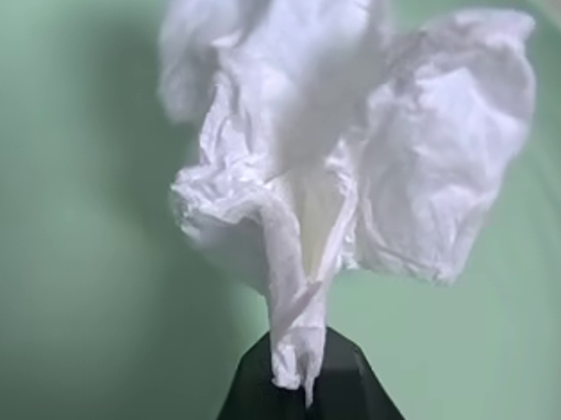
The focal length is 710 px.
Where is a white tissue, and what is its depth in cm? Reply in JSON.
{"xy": [358, 142], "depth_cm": 10.7}
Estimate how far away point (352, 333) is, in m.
0.156
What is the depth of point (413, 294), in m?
0.161
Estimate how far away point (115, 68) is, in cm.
16.8
